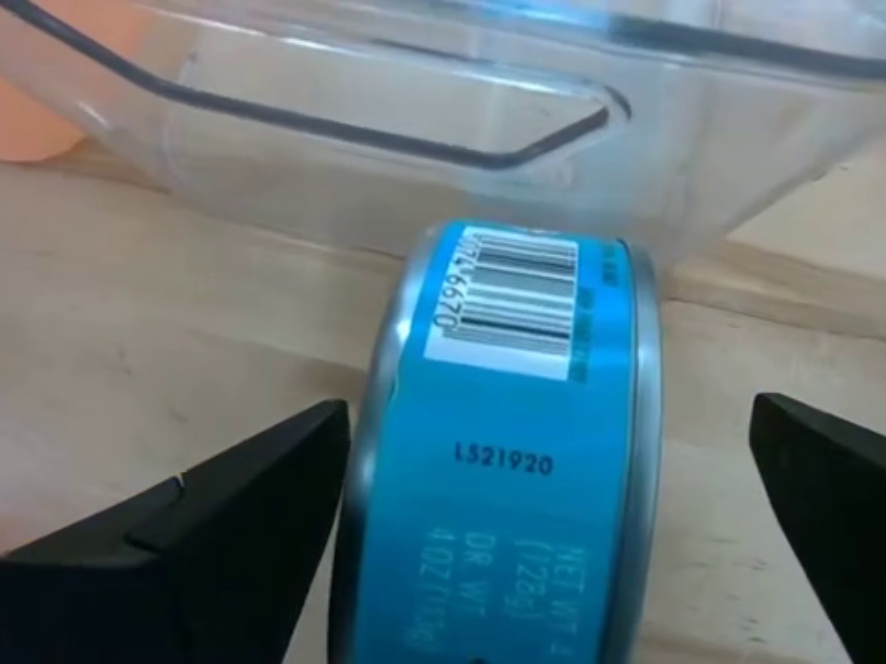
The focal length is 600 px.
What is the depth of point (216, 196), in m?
0.16
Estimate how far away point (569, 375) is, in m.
0.07
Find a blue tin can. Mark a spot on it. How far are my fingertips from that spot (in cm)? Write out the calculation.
Where the fingertips would meet: at (564, 429), depth ≈ 10.9 cm
Blue tin can: at (512, 443), depth ≈ 6.8 cm
Ahead = object depth - fingertip depth = 6.8 - 10.9 = -4.1 cm
Right of the fingertips ≈ -1.0 cm
Down from the fingertips ≈ -0.5 cm
Distance = √(ahead² + right² + down²) = √((-4.1)² + (-1.0)² + (-0.5)²) = 4.2 cm
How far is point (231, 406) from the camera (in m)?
0.15
